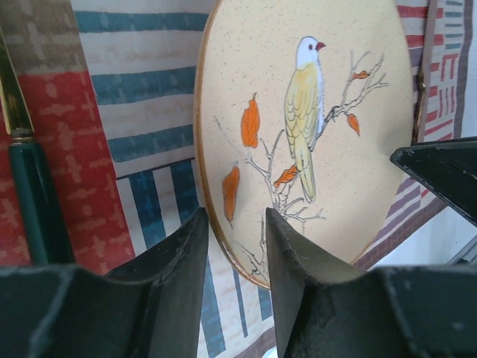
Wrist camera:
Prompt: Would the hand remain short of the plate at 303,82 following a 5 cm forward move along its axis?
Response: yes

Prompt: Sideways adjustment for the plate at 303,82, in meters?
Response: right: 0.041 m

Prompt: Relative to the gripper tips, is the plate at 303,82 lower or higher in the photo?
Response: higher

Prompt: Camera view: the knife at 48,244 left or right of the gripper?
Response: left

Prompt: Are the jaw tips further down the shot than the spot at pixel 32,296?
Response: no

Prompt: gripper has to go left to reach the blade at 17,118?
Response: yes

